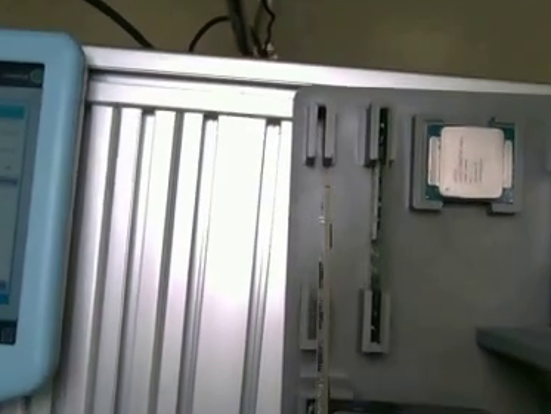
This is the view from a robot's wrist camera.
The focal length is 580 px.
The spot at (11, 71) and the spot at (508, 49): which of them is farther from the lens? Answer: The spot at (508, 49).
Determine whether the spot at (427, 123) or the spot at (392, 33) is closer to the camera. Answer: The spot at (427, 123).
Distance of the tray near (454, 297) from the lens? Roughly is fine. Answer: 35 cm.
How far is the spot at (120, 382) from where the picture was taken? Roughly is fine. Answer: 35 cm.
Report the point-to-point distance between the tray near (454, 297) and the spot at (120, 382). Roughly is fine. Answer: 21 cm.
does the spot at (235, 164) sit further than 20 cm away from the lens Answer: Yes.
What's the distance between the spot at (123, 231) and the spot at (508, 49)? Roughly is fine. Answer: 112 cm.
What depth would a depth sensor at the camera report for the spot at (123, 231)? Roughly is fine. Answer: 36 cm.
